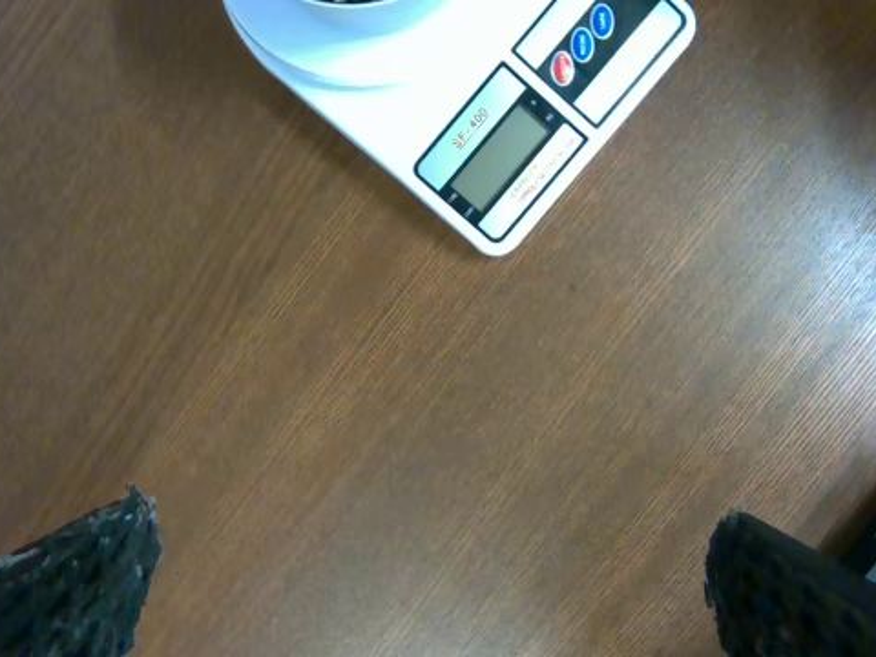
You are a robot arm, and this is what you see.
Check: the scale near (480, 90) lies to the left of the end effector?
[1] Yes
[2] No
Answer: 2
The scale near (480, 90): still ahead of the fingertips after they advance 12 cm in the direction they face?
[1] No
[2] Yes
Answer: 2
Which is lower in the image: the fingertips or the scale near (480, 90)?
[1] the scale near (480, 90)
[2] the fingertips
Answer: 2
